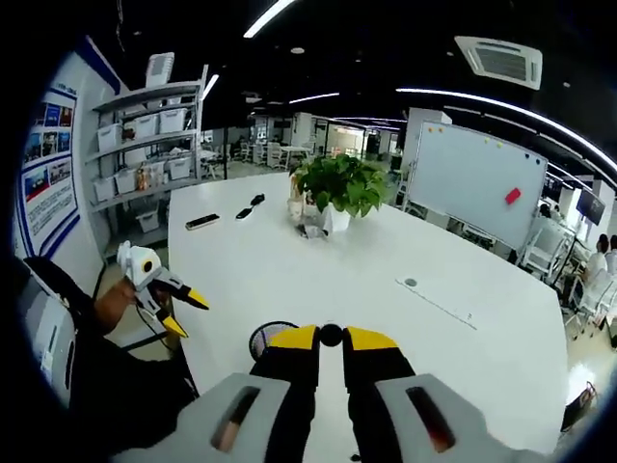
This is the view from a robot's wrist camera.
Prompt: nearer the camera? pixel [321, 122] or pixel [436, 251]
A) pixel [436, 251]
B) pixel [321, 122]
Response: A) pixel [436, 251]

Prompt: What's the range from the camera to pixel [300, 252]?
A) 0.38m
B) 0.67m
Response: B) 0.67m

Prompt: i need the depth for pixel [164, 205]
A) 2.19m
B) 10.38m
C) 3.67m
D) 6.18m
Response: A) 2.19m

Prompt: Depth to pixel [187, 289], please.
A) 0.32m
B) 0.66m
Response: A) 0.32m

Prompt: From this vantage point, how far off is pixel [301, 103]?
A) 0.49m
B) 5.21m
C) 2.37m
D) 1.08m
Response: B) 5.21m

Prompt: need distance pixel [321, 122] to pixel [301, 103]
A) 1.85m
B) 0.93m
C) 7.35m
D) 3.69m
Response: B) 0.93m

